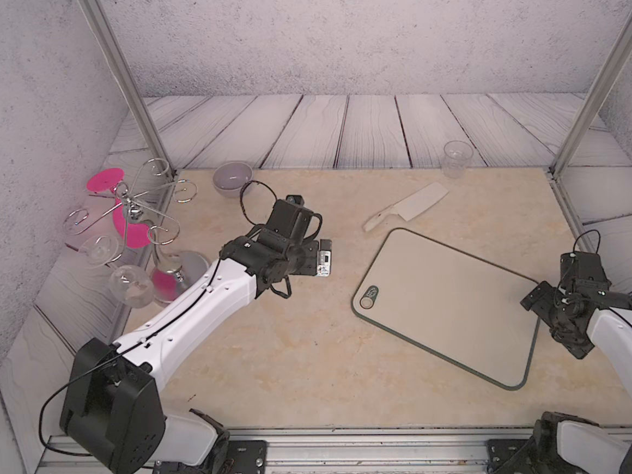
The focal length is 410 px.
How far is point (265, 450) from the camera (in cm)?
75.6
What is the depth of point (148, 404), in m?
0.417
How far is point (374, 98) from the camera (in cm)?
108.7
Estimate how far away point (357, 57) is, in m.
1.002
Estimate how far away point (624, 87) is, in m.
0.986
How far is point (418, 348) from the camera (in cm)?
88.7
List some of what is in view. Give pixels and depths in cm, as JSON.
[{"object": "beige cutting board green rim", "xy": [466, 310], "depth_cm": 93.9}, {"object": "white cleaver knife", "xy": [408, 207], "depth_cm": 114.3}, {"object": "metal glass holder stand", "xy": [139, 200], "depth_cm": 78.3}, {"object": "aluminium front rail", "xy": [328, 466], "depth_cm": 75.7}, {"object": "clear plastic cup", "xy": [457, 152], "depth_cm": 122.1}]
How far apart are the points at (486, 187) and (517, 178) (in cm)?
10.8
